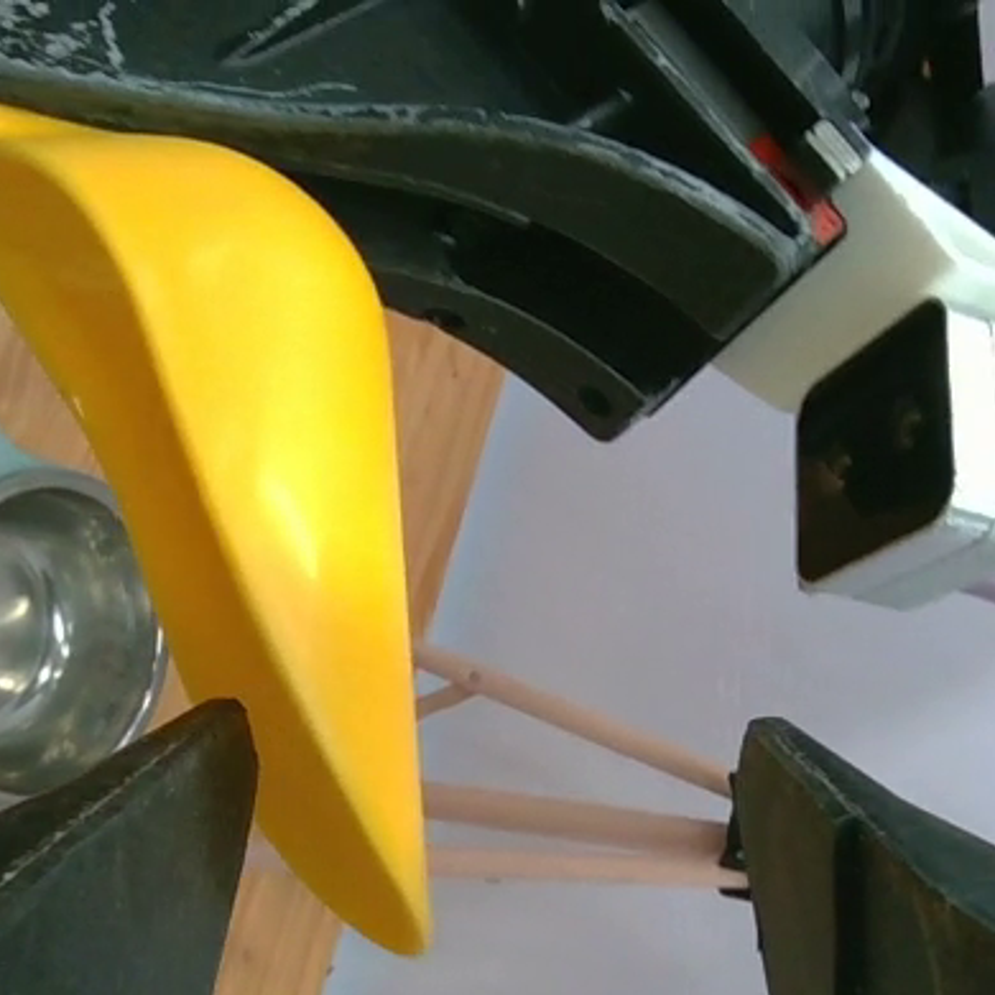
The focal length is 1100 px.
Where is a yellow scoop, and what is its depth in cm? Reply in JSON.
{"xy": [182, 281], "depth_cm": 12.8}
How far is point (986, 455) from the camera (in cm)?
17.5
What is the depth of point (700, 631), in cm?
81.6
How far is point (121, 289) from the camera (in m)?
0.127
